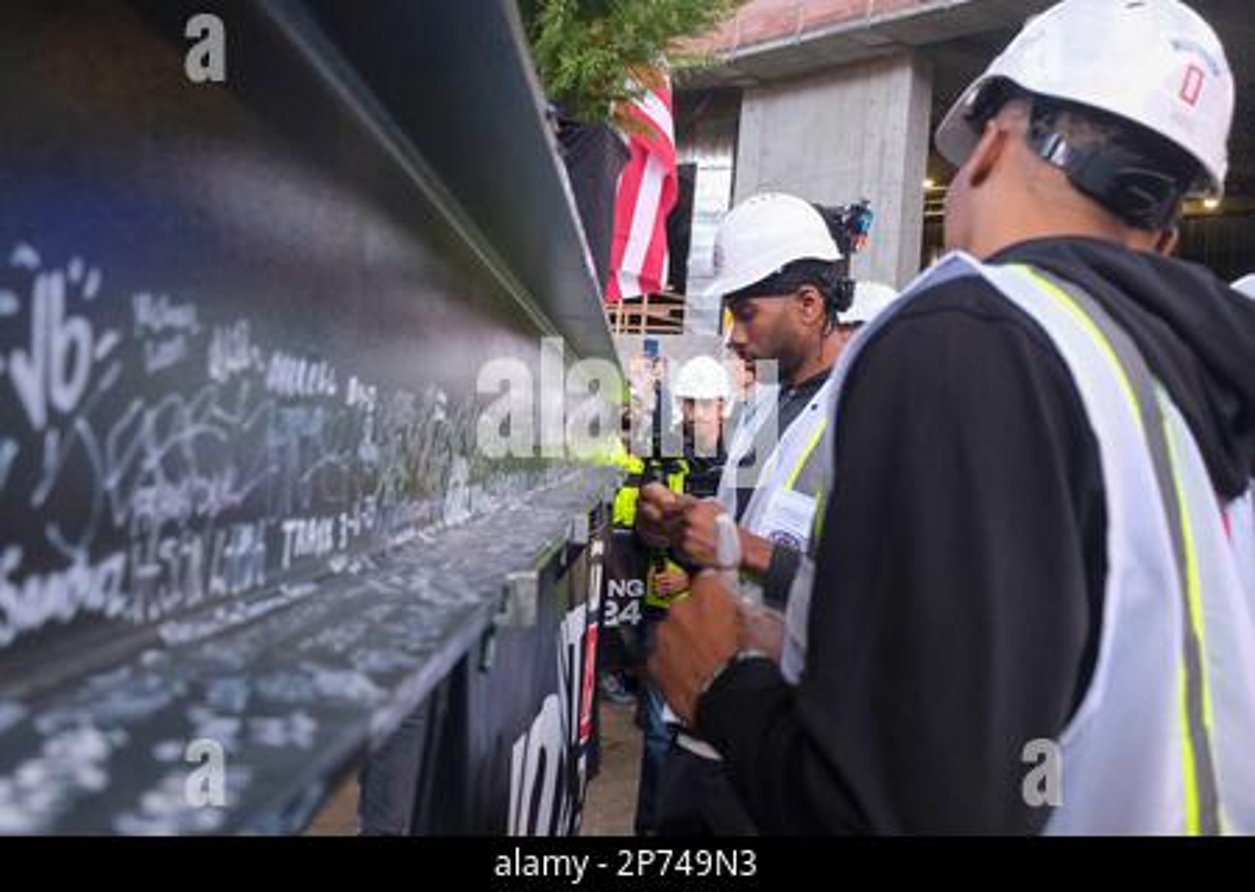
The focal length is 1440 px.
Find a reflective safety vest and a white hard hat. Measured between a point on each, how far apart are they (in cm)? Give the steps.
Reflective safety vest: at (773, 494), depth ≈ 273.8 cm
White hard hat: at (768, 241), depth ≈ 304.5 cm
Offset in the image plane ≈ 52.6 cm
Depth offset = 304.5 - 273.8 = 30.7 cm
Distance = sqrt(offset in the image plane^2 + depth offset^2) = sqrt(52.6^2 + 30.7^2) = 60.9 cm
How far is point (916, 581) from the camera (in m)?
1.49
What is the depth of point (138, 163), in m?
1.45
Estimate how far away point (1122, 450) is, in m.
1.52
